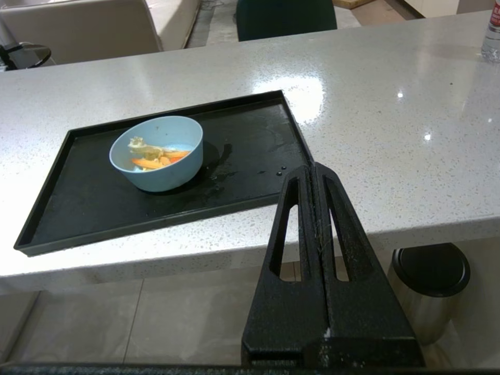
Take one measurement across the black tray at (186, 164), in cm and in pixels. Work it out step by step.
Actual span ≈ 35.2 cm
Edge pixels: (38, 196), (303, 139)
Apparent span = √((303 − 38)² + (196 − 139)²) = 271 px
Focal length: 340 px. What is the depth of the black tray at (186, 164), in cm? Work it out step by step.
Distance = focal length × actual span ÷ apparent span = 340 × 35.2 ÷ 271 = 44.2 cm
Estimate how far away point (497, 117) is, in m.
0.503
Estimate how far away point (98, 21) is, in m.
2.049
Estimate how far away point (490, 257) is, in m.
0.886
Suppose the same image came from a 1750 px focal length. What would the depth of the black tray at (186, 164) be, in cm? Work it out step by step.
Distance = focal length × actual span ÷ apparent span = 1750 × 35.2 ÷ 271 = 227.3 cm
